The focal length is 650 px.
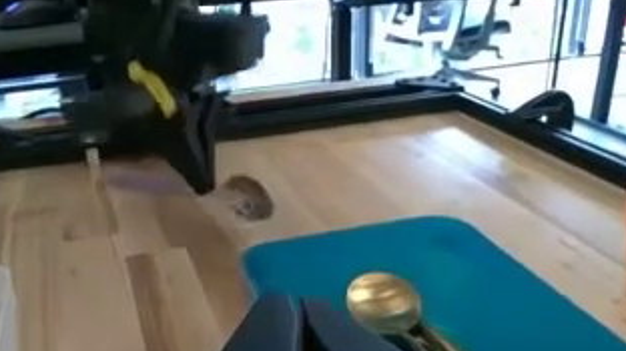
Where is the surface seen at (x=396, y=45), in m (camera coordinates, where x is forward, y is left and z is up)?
(3.600, -0.434, 0.698)

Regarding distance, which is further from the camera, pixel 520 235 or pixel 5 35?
pixel 5 35

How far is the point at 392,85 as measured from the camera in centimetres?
83.0

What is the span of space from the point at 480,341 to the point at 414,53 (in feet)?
11.090

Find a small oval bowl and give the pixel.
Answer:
(251, 203)

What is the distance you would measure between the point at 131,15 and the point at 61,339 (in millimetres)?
221

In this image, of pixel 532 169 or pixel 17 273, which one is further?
pixel 532 169

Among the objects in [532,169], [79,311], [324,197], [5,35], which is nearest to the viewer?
[79,311]

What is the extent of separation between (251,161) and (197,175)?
5.16 inches

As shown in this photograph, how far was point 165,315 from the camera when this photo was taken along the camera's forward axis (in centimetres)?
38.8

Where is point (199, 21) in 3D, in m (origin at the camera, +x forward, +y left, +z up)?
(0.458, 0.081, 0.109)

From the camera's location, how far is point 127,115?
1.390ft

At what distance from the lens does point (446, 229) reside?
36.0cm

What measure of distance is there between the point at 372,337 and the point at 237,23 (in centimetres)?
39.5

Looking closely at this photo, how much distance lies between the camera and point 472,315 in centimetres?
34.9

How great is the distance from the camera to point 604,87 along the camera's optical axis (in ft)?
11.367

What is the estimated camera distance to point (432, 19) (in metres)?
3.571

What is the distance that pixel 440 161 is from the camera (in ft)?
2.079
